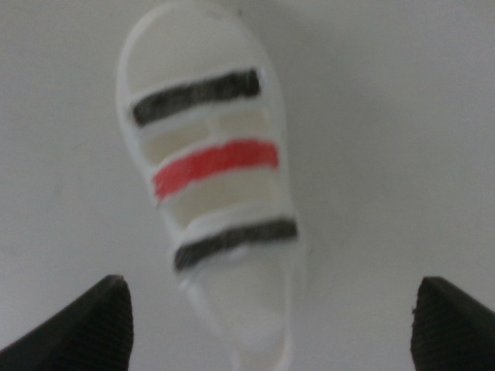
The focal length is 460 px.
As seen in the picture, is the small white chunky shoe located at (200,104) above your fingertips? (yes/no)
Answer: Yes
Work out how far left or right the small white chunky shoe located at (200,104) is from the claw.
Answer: Left 20 mm
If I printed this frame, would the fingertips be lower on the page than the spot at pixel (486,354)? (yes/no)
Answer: No
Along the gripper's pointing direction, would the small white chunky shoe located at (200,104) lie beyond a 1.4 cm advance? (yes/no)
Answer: Yes
